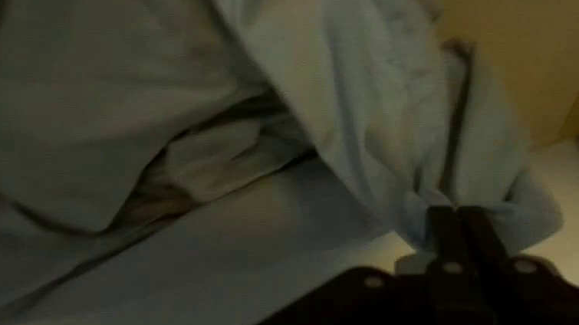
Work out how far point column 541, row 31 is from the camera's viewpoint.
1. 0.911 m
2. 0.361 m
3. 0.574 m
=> 2
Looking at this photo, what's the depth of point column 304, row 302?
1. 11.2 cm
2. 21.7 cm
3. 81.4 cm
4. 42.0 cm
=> 1
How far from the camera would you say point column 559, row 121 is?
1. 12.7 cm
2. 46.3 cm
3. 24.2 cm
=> 2
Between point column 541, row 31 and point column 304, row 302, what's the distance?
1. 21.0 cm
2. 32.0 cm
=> 2
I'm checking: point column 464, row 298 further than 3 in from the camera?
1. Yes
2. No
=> 1
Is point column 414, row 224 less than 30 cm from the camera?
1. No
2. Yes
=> 2
